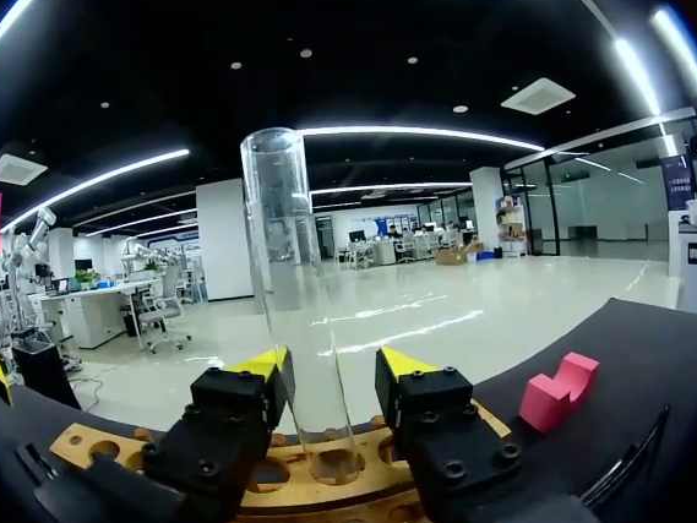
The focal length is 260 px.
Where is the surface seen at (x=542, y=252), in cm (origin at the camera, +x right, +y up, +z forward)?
(443.5, 17.3, 471.8)

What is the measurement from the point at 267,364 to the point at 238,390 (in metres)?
0.023

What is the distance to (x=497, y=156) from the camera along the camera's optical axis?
5076mm

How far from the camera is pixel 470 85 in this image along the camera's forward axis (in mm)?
2622

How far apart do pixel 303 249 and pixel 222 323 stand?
3.543 m

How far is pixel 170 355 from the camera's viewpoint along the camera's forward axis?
2.050 m

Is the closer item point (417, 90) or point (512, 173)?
point (417, 90)

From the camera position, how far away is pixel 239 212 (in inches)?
175.41

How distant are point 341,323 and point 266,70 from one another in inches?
118.09

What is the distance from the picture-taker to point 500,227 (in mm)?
5390

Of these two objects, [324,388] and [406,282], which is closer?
[324,388]

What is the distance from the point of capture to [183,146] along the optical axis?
302.9cm

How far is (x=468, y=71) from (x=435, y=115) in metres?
1.082

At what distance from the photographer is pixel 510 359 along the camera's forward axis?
1.577 m

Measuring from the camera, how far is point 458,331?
2.247 metres

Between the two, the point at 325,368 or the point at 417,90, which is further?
the point at 417,90

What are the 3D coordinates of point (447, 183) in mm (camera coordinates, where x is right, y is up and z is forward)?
(2272, 1776, 5420)
